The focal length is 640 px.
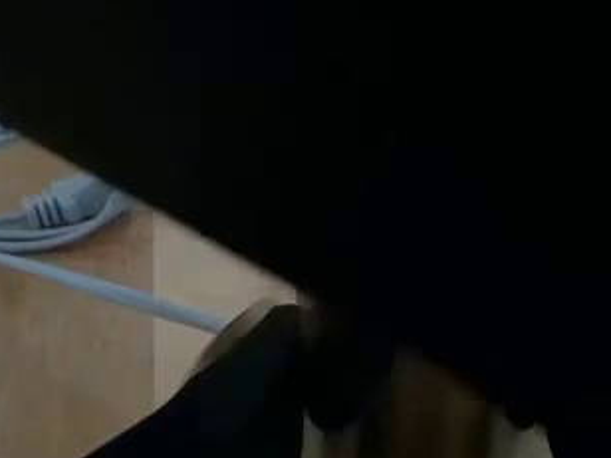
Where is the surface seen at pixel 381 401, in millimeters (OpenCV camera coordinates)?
(10, 22, 82)

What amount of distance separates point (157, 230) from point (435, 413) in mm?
194

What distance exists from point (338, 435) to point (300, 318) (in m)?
0.018

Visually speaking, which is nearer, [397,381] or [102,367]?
[397,381]

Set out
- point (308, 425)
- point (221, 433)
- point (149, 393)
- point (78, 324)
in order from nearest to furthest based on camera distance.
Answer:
point (221, 433), point (308, 425), point (149, 393), point (78, 324)

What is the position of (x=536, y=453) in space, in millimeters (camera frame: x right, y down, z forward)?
(31, 30, 83)

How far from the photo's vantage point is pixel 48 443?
178mm

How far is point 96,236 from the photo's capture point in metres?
0.252

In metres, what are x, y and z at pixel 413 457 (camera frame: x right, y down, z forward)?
(0.014, 0.030, 0.083)

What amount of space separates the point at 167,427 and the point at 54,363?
0.490 feet

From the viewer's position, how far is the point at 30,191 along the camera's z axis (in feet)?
0.884

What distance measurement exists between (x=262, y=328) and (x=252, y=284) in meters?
0.145

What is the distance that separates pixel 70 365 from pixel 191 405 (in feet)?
0.472

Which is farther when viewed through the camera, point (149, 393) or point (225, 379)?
point (149, 393)

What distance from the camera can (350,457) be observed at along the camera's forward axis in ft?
0.284

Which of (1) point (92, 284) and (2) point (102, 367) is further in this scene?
(1) point (92, 284)

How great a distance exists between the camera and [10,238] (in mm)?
245

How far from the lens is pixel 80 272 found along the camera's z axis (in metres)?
0.236

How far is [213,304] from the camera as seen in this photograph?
9.00 inches

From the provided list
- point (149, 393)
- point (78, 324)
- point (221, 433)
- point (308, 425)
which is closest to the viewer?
point (221, 433)

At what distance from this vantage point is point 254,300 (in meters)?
0.232

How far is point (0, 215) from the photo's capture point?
256 mm
